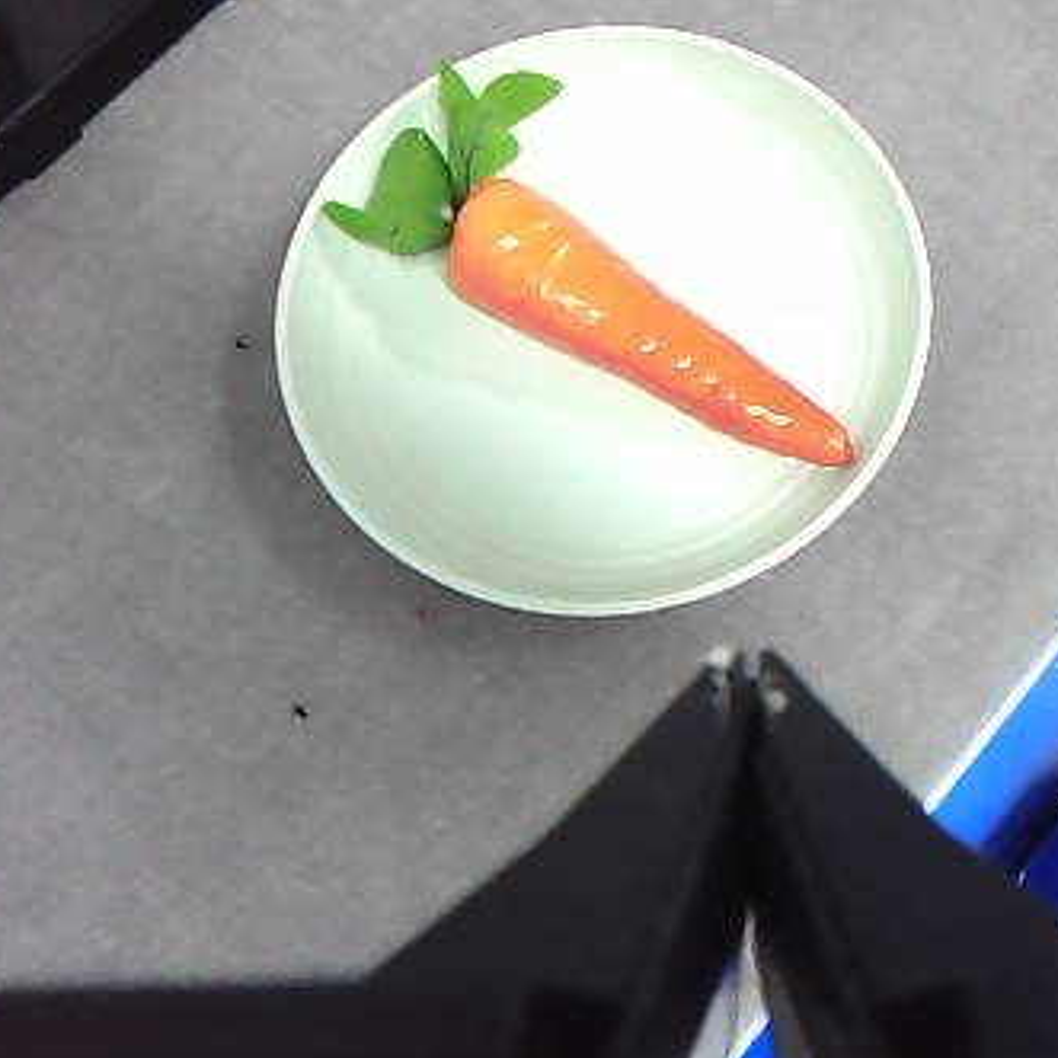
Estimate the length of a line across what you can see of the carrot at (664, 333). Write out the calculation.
Real span ≈ 14.0 cm
Endpoints: (455, 220), (849, 433)
Apparent span = sqrt((849 - 455)^2 + (433 - 220)^2) = 448 px
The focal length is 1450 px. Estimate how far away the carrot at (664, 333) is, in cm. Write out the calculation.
Distance from the camera = focal length * real span / apparent span = 1450 * 14.0 / 448 = 45.3 cm
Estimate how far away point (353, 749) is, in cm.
41.8
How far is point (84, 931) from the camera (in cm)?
40.0
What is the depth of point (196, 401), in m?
0.46
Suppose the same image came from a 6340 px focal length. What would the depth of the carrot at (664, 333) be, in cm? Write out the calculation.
Distance from the camera = focal length * real span / apparent span = 6340 * 14.0 / 448 = 198.1 cm
